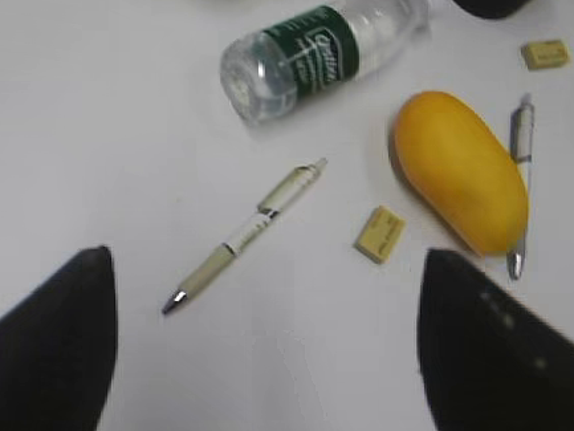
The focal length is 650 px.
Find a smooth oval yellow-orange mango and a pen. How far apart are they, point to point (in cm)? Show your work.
Smooth oval yellow-orange mango: pixel (454, 161), depth ≈ 41.8 cm
Pen: pixel (300, 178), depth ≈ 43.6 cm
Difference across the image ≈ 9.8 cm
Depth difference = 43.6 - 41.8 = 1.8 cm
Straight-line distance = √(difference across the image² + depth difference²) = √(9.8² + 1.8²) = 10.0 cm
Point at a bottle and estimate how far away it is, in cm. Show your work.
Pixel: (329, 45)
Edges: (317, 8), (351, 77)
Size in pixels = √((351 - 317)² + (77 - 8)²) = 77 px
True size ≈ 5.2 cm
Distance = focal length × true size / size in pixels = 650 × 5.2 / 77 = 43.9 cm
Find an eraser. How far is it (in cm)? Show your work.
Pixel: (379, 236)
Edges: (368, 257), (392, 214)
Size in pixels = √((392 - 368)² + (257 - 214)²) = 49 px
True size ≈ 3.3 cm
Distance = focal length × true size / size in pixels = 650 × 3.3 / 49 = 43.8 cm
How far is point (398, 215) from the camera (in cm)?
44.8
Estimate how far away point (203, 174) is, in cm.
43.2
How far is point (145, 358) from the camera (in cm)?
38.2
